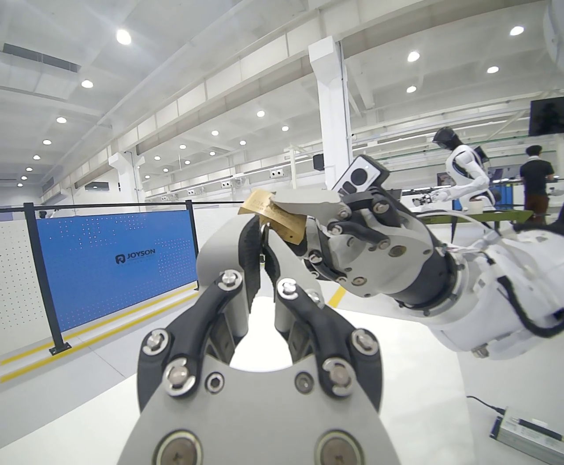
(1) What's the distance to the surface at (66, 242) from the camera position?
Solution: Approximately 160 cm
(2) I'm trying to tell which is farther from the camera, the surface at (473, 275) or the surface at (268, 362).
Solution: The surface at (268, 362)
(3) Work out how far the surface at (314, 198) is from the camera's viewpoint.
Solution: Approximately 14 cm
(4) Compute the norm of the vector from the surface at (66, 242) to the surface at (51, 225).
Solution: Approximately 17 cm
(5) How far away does the surface at (214, 219) sit from the point where this was shot?
Solution: Approximately 299 cm
(6) how far away is the surface at (63, 265) from the surface at (473, 275)
Solution: Approximately 229 cm
(7) What's the as-the-crow-flies distance from the surface at (268, 362) to the surface at (314, 198)?
Solution: Approximately 44 cm
